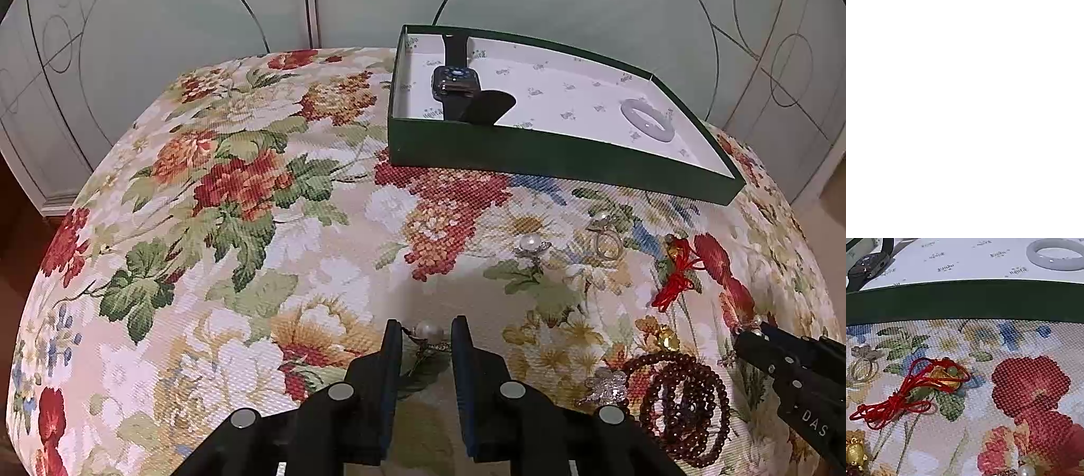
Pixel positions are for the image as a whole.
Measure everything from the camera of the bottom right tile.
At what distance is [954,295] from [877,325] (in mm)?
79

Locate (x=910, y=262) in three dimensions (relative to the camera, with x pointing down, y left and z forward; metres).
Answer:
(-0.117, 0.068, 0.320)

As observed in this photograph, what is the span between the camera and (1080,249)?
0.28 metres

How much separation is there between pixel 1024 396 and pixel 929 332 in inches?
3.69

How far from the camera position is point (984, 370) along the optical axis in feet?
0.58

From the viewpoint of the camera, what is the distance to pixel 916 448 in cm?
14.4

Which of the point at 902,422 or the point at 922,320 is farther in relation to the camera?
the point at 922,320

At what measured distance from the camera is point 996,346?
0.624 ft

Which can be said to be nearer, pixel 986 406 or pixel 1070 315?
pixel 986 406

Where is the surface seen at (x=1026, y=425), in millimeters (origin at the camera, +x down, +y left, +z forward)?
(37, -33, 143)

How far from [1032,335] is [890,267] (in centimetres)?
21.2

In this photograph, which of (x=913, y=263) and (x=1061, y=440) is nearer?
(x=1061, y=440)

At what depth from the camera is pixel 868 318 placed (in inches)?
9.21

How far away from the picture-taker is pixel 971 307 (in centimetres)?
20.8

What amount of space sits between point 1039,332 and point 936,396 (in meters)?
0.09

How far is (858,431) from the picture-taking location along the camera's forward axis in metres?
0.16

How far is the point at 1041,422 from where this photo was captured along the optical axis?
0.14 meters
